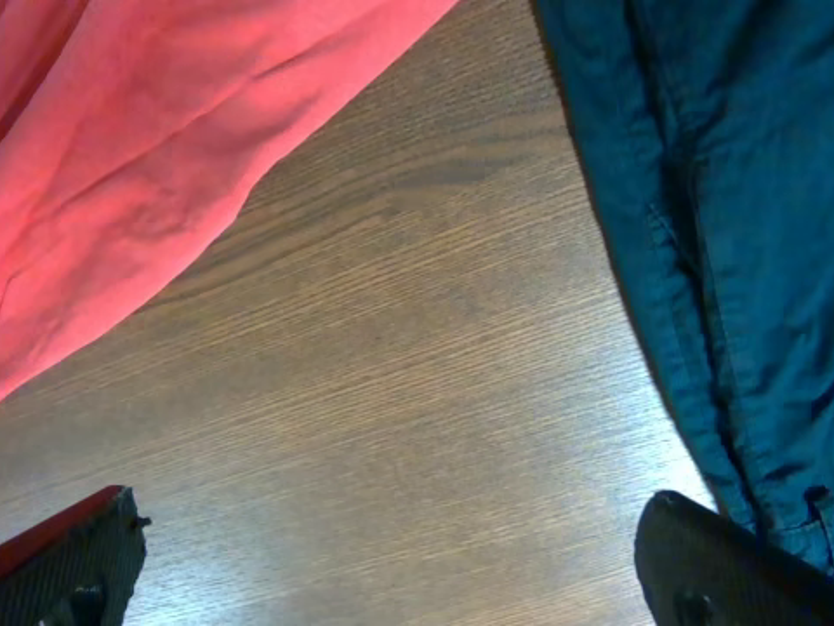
* **gripper-frame vertical shift to the dark navy garment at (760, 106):** up: 0.053 meters
* **remaining stroke from the jaw tips to the dark navy garment:** 0.169 meters
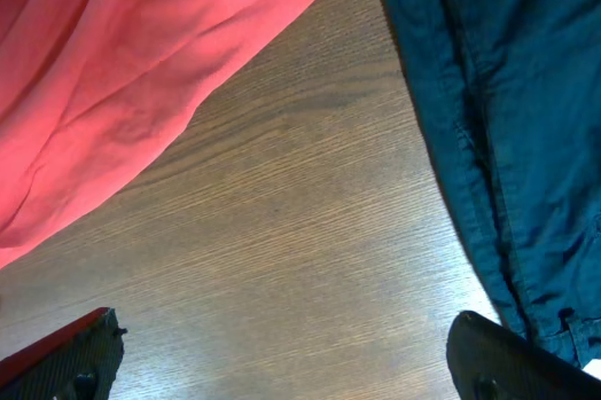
* **gripper-frame vertical shift to the dark navy garment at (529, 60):** up: 0.051 meters
* **remaining stroke from the jaw tips to the dark navy garment:** 0.169 meters
